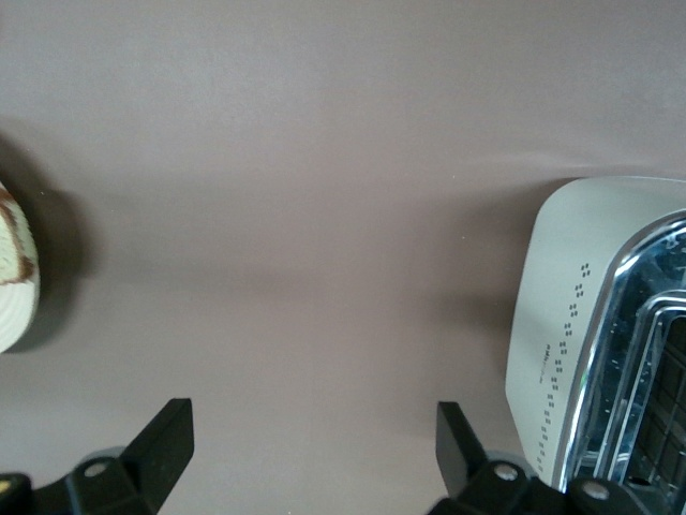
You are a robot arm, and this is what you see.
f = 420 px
> to reach the toaster near <568, 322> do the jaws go right? (yes/no)
Yes
> Does the TCP fall short of the toaster near <568, 322> after 0.041 m along its heading? (yes/no)
Yes
> In the wrist image, what vertical offset does the toaster near <568, 322> have from the end effector's pointing axis? Round it. Tell me briefly.
That's 0.01 m up, gripper frame.
